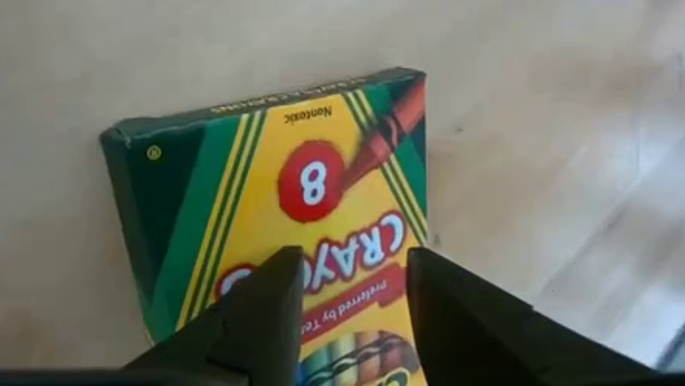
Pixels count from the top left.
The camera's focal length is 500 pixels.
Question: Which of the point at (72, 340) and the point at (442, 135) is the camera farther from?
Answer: the point at (442, 135)

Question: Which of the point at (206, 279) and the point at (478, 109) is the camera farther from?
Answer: the point at (478, 109)

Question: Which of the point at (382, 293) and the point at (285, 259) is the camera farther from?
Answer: the point at (382, 293)

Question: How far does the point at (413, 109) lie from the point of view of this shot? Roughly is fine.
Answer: 0.11 metres

